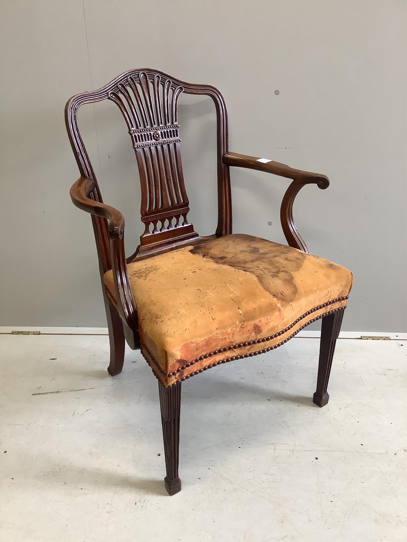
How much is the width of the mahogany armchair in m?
0.56 meters

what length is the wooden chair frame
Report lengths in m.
1.03 meters

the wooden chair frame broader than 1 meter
no

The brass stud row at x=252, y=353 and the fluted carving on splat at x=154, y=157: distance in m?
0.55 meters

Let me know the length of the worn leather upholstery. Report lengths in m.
0.49 meters

